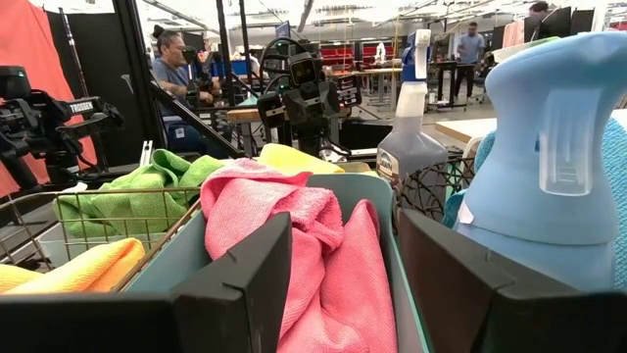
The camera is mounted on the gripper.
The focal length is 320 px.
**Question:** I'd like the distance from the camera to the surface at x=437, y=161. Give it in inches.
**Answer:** 17.2 in

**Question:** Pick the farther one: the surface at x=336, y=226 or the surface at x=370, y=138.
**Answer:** the surface at x=370, y=138

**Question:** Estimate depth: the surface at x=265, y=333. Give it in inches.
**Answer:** 2.9 in

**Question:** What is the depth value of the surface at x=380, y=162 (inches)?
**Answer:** 18.3 in

